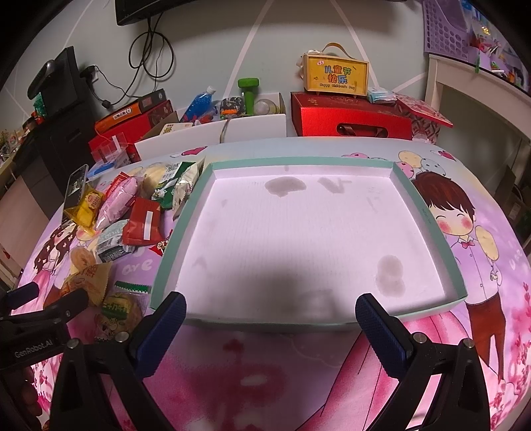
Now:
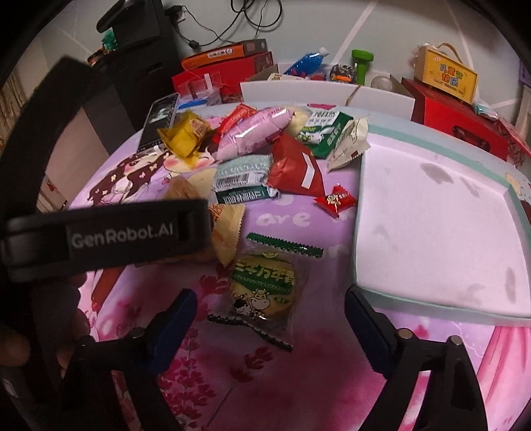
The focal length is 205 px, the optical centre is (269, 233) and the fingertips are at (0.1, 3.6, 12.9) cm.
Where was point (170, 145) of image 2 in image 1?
[74, 220]
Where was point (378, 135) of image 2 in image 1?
[220, 170]
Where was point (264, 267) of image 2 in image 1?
[114, 303]
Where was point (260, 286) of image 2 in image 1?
[112, 316]
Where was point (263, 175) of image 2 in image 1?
[120, 237]
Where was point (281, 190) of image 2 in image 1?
[134, 245]
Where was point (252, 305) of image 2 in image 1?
[109, 328]
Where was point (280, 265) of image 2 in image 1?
[122, 301]
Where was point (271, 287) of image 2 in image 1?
[118, 316]
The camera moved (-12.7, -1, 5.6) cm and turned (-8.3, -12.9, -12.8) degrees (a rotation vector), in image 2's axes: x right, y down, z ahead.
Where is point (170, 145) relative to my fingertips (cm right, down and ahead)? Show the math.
Same point in image 1: (74, 220)
Lens distortion: too large to triangulate
Estimated depth ≈ 23.2 cm
Right of the camera ≈ -13.3 cm
Down from the camera ≈ -11.9 cm
Offset = (right, down, depth) − fingertips = (-13.3, -11.9, 23.2) − (0.1, 3.6, 12.9) = (-13.4, -15.5, 10.3) cm
Would the fingertips close on that exact spot? no
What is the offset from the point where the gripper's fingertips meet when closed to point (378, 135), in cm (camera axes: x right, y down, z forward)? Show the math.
Same point in image 1: (220, 170)
Lens distortion: too large to triangulate
Estimated depth ≈ 22.9 cm
Right of the camera ≈ 15.1 cm
Down from the camera ≈ -13.6 cm
Offset = (right, down, depth) − fingertips = (15.1, -13.6, 22.9) − (0.1, 3.6, 12.9) = (15.0, -17.2, 10.0) cm
Would the fingertips close on that exact spot? no
